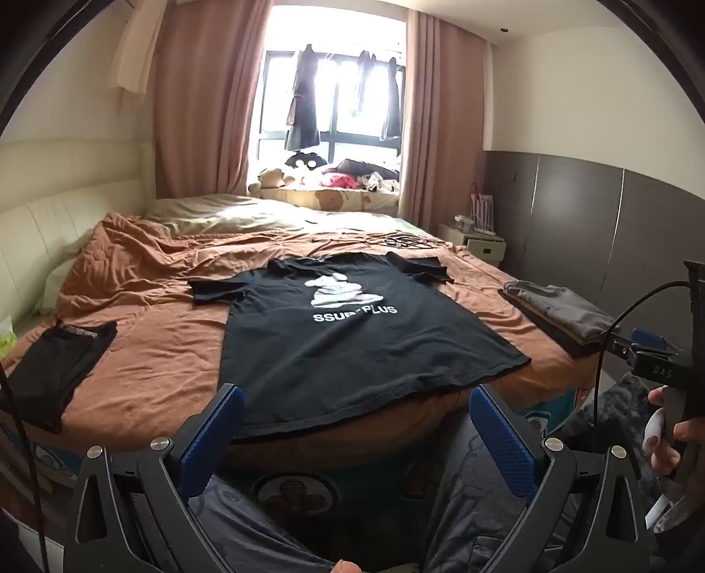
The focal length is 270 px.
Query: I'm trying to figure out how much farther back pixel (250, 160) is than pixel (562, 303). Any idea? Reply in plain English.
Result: Pixel (250, 160) sits 94 cm further back.
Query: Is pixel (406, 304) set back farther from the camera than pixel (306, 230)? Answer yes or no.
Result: no
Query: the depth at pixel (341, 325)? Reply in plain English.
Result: Pixel (341, 325) sits about 54 cm away.
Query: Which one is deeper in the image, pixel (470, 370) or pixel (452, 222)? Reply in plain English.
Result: Pixel (452, 222), it's more distant.
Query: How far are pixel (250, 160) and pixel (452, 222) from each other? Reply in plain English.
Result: My estimate is 161 cm.
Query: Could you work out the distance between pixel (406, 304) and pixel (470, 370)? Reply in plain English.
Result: The distance is about 26 cm.
